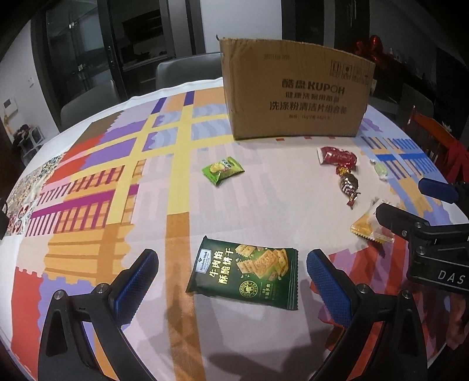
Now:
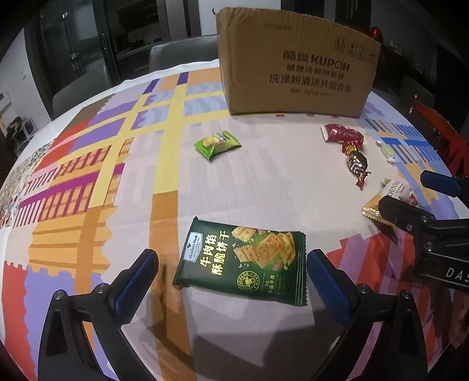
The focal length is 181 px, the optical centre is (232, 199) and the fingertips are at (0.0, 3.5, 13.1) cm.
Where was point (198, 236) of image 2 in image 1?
[208, 252]
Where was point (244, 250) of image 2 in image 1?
[245, 263]
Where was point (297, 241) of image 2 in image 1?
[290, 256]
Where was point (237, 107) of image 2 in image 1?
[240, 133]
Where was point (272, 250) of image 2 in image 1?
[268, 263]
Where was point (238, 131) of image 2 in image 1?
[241, 156]
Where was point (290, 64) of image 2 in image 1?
[288, 92]
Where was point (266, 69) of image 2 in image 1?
[266, 97]
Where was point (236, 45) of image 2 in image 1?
[238, 76]
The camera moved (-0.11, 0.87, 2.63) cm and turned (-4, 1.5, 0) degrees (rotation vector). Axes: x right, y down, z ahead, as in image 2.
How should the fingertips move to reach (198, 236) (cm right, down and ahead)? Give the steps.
Same point in image 1: (208, 252)
Lens distortion: small
With the camera's turn undone = (208, 252) rotated by (4, -1.5, 0) degrees = (204, 239)
Parallax in x = 204 − 198 = 6 px, too small to triangulate
Estimated depth ≈ 11.9 cm
Right of the camera = (x − centre x) × depth ÷ focal length = (198 − 232) × 11.9 ÷ 181 = -2.2 cm
Down from the camera = (y − centre y) × depth ÷ focal length = (236 − 199) × 11.9 ÷ 181 = 2.4 cm
Offset = (right, down, depth) − fingertips = (-2.2, 2.4, 11.9) − (0.0, 3.5, 13.1) = (-2.2, -1.1, -1.2) cm
Is that point where the fingertips would close? maybe
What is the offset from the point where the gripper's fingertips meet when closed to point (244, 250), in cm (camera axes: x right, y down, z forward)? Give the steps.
Same point in image 1: (245, 263)
Lens distortion: small
With the camera's turn undone = (245, 263) rotated by (4, -1.5, 0) degrees = (240, 249)
Parallax in x = 240 − 244 = -4 px, too small to triangulate
Estimated depth ≈ 11.4 cm
Right of the camera = (x − centre x) × depth ÷ focal length = (244 − 232) × 11.4 ÷ 181 = 0.8 cm
Down from the camera = (y − centre y) × depth ÷ focal length = (250 − 199) × 11.4 ÷ 181 = 3.2 cm
Offset = (right, down, depth) − fingertips = (0.8, 3.2, 11.4) − (0.0, 3.5, 13.1) = (0.8, -0.3, -1.7) cm
Is that point where the fingertips would close? yes
